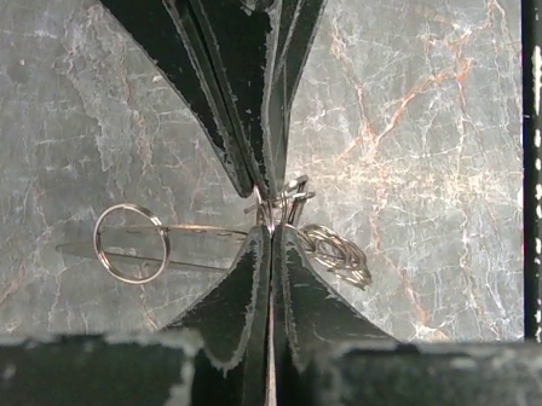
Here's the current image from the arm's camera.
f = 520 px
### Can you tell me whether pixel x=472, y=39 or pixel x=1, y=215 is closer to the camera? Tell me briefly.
pixel x=1, y=215

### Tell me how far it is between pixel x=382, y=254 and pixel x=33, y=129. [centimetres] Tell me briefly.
The distance is about 20.5 cm.

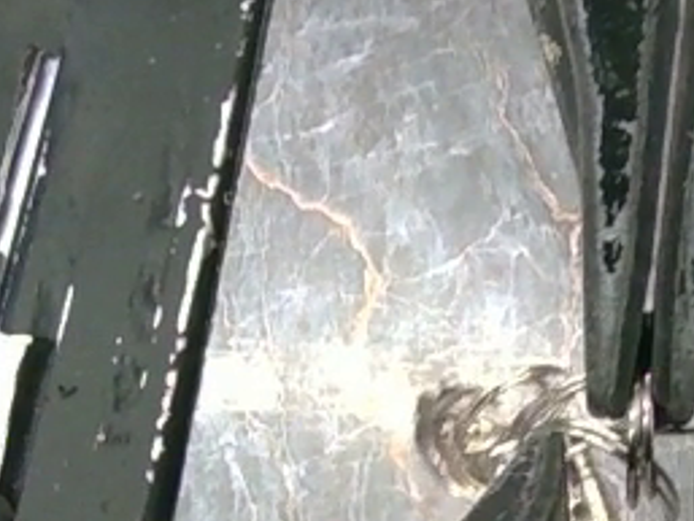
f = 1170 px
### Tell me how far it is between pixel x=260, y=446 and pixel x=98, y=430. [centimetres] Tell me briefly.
The distance is about 5.0 cm.

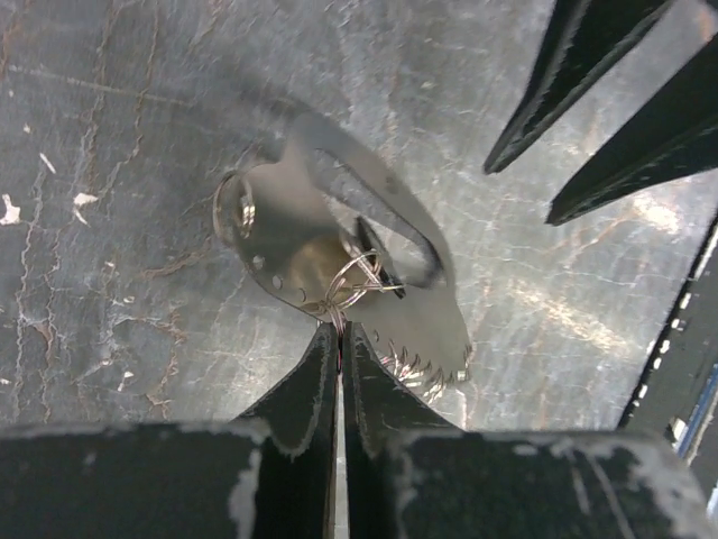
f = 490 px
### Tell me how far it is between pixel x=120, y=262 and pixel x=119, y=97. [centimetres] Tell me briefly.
The distance is about 6.3 cm.

